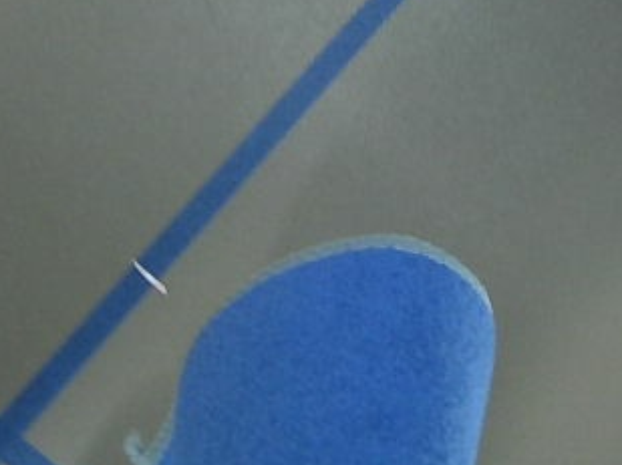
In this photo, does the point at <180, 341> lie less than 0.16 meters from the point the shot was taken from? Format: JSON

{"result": false}

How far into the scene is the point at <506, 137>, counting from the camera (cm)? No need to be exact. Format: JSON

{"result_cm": 35}

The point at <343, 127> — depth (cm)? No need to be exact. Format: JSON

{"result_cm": 34}

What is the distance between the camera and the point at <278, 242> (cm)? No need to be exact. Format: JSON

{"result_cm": 33}

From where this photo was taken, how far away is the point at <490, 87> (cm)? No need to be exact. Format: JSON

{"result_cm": 35}

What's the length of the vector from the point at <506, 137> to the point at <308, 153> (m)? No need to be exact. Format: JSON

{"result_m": 0.08}

